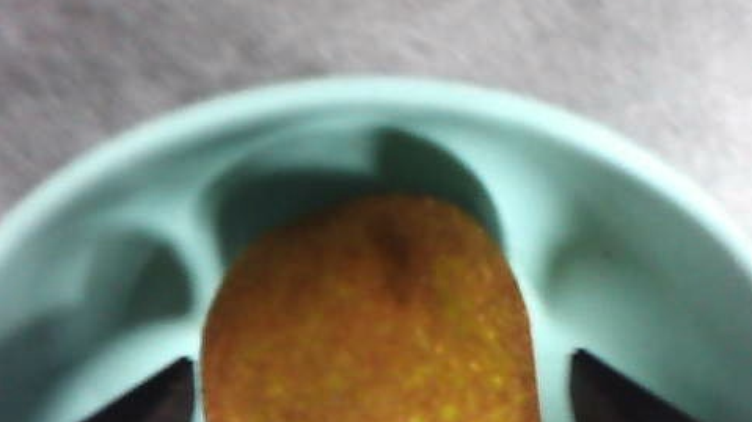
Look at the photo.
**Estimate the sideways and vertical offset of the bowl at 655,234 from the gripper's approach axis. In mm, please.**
right 46, then up 21

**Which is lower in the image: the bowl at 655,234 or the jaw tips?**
the jaw tips

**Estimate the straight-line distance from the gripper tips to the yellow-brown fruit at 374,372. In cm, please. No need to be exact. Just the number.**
3

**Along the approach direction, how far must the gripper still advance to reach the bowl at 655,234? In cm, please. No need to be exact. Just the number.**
1

